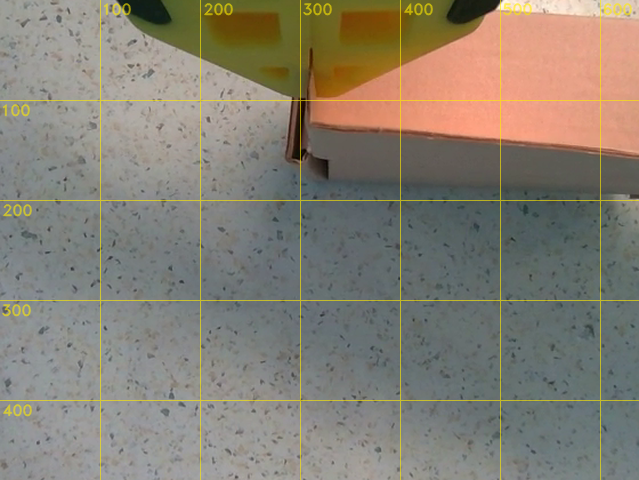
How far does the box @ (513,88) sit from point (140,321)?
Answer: Approximately 19.1 cm.
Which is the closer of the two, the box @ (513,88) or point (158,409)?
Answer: The box @ (513,88) is closer.
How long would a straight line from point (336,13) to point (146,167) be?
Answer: They're about 17.5 cm apart.
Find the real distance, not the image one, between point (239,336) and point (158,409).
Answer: My estimate is 5.5 cm.
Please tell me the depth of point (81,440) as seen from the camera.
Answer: Depth: 22.2 cm.
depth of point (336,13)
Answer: It's about 6.1 cm away.
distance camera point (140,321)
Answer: I'd estimate 21.9 cm.
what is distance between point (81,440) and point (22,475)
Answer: Just about 3.5 cm.
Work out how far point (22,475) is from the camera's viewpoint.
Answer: Roughly 22.2 cm.
